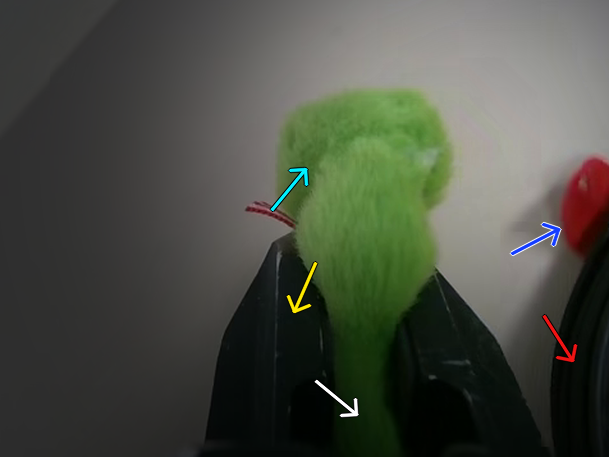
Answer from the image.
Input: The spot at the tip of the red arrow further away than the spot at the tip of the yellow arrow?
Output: yep
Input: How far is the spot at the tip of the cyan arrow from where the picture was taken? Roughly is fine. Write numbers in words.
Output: eighty-nine millimetres
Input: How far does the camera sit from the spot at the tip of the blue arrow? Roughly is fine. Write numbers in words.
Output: one hundred thirty-eight millimetres
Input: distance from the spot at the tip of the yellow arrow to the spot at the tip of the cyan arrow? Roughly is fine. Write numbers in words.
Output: twenty-nine millimetres
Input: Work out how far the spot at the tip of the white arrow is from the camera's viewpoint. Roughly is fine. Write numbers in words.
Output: sixty-eight millimetres
